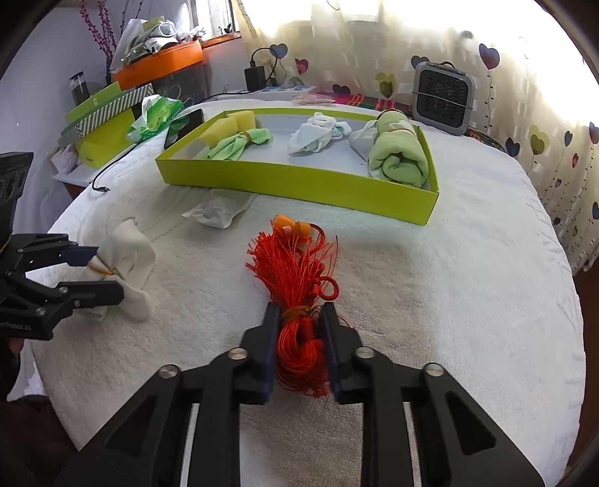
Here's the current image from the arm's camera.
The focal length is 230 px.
<question>How do pixel 232,73 and pixel 268,321 compare, which is closer to the camera?
(a) pixel 268,321
(b) pixel 232,73</question>
<answer>(a)</answer>
<question>Give me the range from the camera to pixel 379,331.
(a) 0.118 meters
(b) 0.216 meters
(c) 0.395 meters
(d) 0.722 meters</question>
<answer>(a)</answer>
<question>Report the depth value at pixel 176,374.
(a) 0.109 meters
(b) 0.061 meters</question>
<answer>(b)</answer>
<question>Depth reading at pixel 242,225?
(a) 0.286 meters
(b) 0.735 meters
(c) 0.178 meters
(d) 0.458 meters</question>
<answer>(c)</answer>
